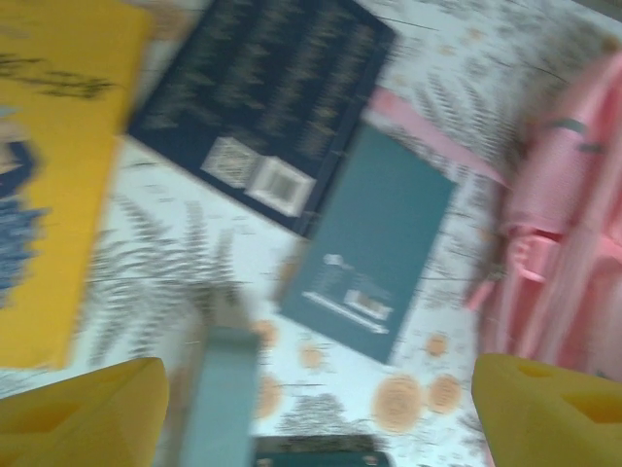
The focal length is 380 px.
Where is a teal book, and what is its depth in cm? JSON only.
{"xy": [351, 292], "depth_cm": 25.7}
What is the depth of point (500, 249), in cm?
32.6
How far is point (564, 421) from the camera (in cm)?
6.2
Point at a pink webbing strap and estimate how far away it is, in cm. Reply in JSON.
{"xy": [387, 104], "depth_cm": 29.7}
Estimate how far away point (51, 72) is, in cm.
20.5
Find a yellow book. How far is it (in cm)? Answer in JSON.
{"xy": [70, 53], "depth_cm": 20.9}
